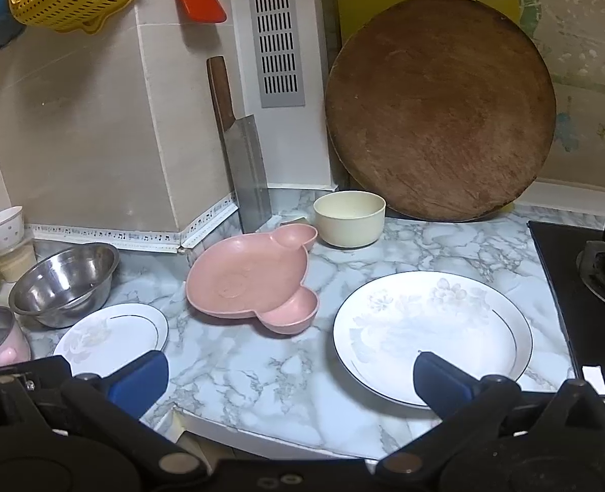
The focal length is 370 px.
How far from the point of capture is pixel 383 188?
607 mm

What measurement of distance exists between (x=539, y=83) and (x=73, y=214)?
77.1 centimetres

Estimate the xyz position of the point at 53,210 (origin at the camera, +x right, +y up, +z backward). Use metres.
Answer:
(-0.444, 0.070, -0.571)

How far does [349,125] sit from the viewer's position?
56.5 centimetres

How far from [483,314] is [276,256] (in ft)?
0.958

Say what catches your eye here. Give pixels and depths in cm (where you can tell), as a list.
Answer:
- round wooden board [440,108]: 51.7 cm
- pink bear-shaped dish [250,278]: 50.2 cm
- cream bowl [350,217]
- larger white plate [433,334]: 36.9 cm
- cleaver [245,164]: 60.0 cm
- small white plate [112,334]: 41.1 cm

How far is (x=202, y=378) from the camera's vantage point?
351mm

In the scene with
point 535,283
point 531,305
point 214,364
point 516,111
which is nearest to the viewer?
point 214,364

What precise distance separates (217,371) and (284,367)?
68mm

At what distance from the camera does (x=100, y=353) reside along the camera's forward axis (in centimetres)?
38.4

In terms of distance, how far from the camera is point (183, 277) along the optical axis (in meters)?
0.504

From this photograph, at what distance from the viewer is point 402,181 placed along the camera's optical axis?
0.593 metres

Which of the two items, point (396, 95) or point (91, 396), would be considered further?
point (396, 95)

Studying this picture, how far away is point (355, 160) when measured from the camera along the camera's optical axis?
593mm

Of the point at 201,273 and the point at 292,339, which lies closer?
the point at 292,339

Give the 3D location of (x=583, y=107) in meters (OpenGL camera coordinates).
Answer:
(0.523, 0.265, -0.528)

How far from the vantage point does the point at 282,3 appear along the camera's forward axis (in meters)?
0.514

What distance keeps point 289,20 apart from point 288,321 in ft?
1.493
